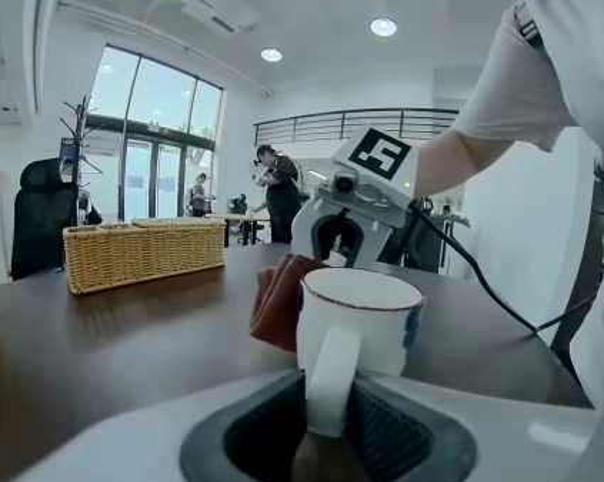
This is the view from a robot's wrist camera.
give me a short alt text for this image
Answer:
Gripper holding a white mug by its handle
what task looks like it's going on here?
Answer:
It looks like a mug is being wiped with a brown cloth using two grippers.
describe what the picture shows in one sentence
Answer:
A wrist-camera view of a gripper at a white mug's handle on a dark table, with a second gripper, a brown cloth and a wicker basket nearby, and people in the bright room behind.
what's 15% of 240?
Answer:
15% of 240 is 36.
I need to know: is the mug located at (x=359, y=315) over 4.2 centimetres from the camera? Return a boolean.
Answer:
True
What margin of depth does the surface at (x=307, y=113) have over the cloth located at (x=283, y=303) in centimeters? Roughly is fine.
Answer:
509 centimetres.
